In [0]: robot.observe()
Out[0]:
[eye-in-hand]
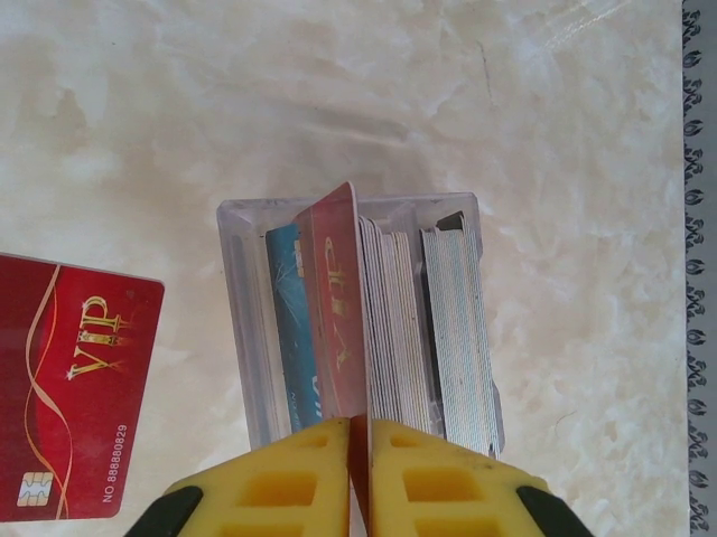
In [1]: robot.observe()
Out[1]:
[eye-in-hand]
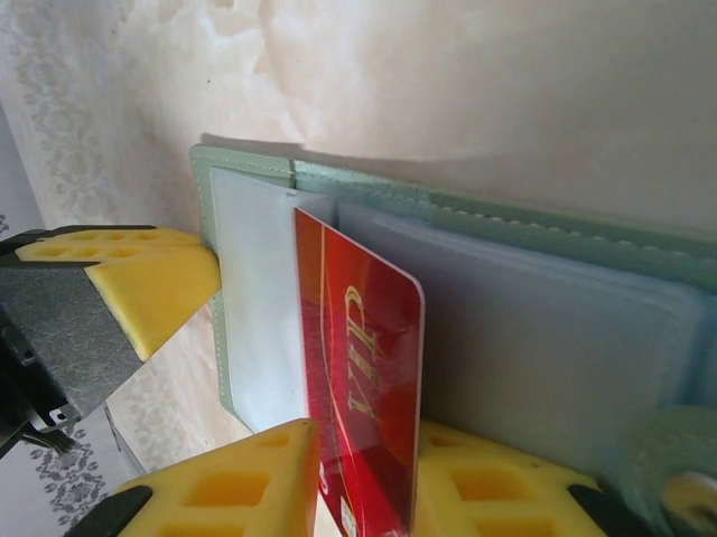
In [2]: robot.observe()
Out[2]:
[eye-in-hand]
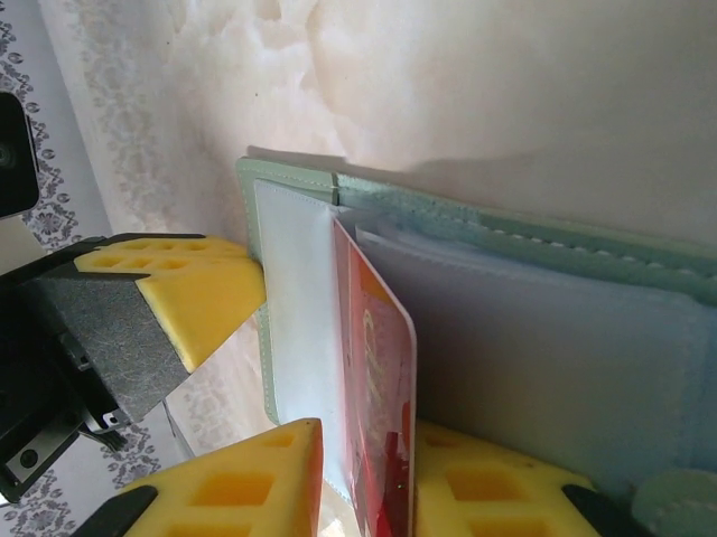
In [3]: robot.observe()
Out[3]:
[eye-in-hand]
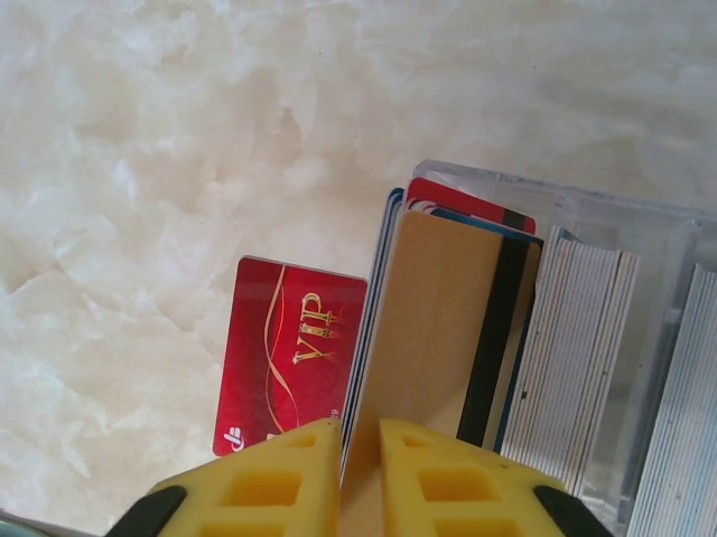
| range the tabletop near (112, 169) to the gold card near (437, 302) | 16.4 cm |
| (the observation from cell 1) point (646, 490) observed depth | 5.8 cm |
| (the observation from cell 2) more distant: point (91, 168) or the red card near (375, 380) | point (91, 168) |
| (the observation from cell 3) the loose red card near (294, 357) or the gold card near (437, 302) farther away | the loose red card |
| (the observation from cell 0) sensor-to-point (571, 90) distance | 26.2 cm |
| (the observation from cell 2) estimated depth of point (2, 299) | 14.1 cm |
